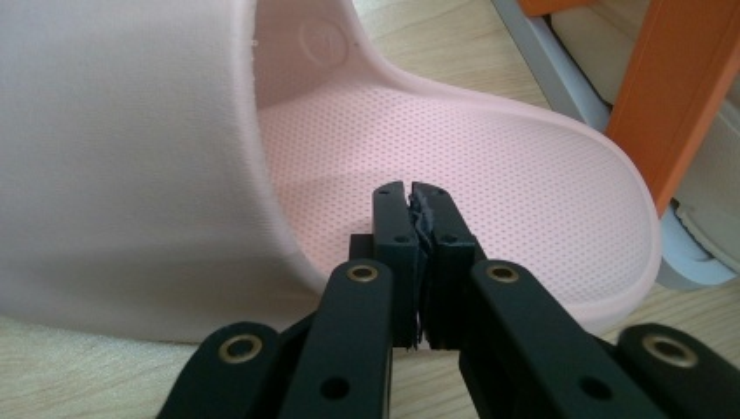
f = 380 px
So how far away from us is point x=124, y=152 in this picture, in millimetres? 68 mm.
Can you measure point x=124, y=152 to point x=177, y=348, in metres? 0.073 m.
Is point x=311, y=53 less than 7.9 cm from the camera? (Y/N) N.
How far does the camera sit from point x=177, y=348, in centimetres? 11.6 cm.
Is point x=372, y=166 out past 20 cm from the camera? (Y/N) N.
